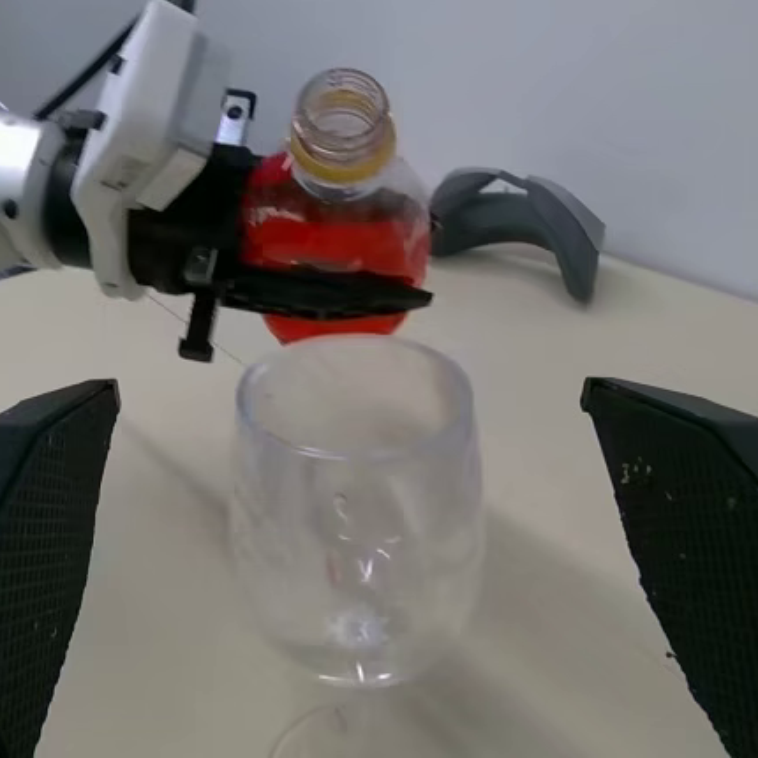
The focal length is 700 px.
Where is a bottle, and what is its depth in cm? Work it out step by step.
Pixel: (332, 203)
Opposite edges: (330, 271), (354, 71)
Apparent size = √((354 - 330)² + (271 - 71)²) = 201 px
Actual size ≈ 6.4 cm
Depth = focal length · actual size / apparent size = 700 · 6.4 / 201 = 22.3 cm
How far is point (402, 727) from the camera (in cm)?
27.2
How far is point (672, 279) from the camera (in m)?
0.618
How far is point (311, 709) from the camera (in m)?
0.280
